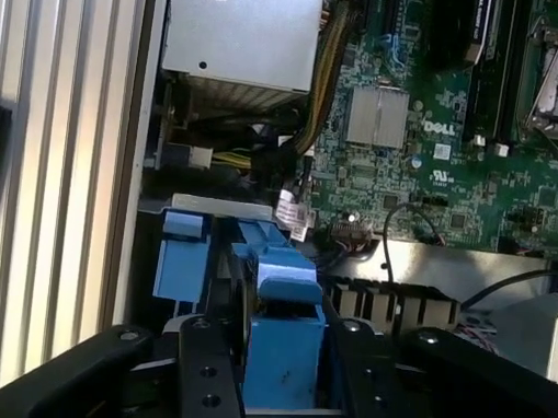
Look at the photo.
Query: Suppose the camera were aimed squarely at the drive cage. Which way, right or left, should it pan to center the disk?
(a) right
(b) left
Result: a
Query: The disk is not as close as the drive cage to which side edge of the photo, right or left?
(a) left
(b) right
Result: a
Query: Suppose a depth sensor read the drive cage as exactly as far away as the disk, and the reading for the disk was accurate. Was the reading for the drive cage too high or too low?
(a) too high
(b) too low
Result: b
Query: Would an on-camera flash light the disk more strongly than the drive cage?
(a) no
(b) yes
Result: b
